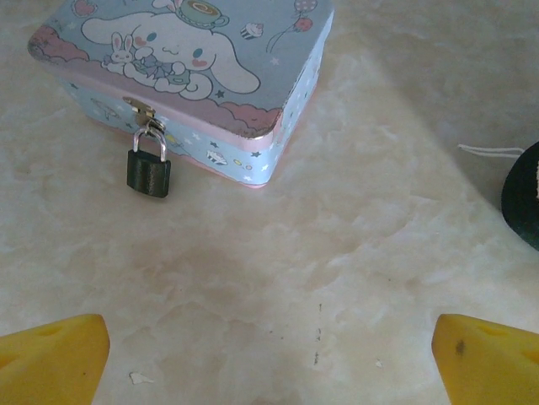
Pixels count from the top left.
Input: If the padlock near (x=149, y=171) were removed, would the number of items to the right of the gripper, from the camera's view, go down?
Output: No.
Input: If a plan requires the padlock near (x=149, y=171) to be left of the gripper in the camera view, is that requirement met?
Output: Yes.
